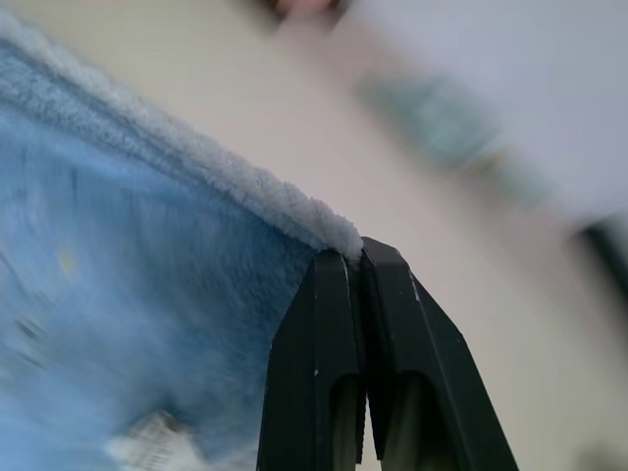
Depth to the surface at (344, 279), please. Tell me briefly.
Depth: 77 millimetres.
At what distance from the camera does the surface at (298, 220) appear? Tell me briefly.
89 millimetres.
What distance separates the surface at (241, 296) from the camera? Tell me briefly.
Around 104 millimetres.
Which is further off, the surface at (275, 377) or the surface at (324, 232)? Tell me briefly.
The surface at (324, 232) is deeper.
Depth-wise, which is further back, the surface at (391, 314) or the surface at (276, 275)? Tell me briefly.
The surface at (276, 275) is further.
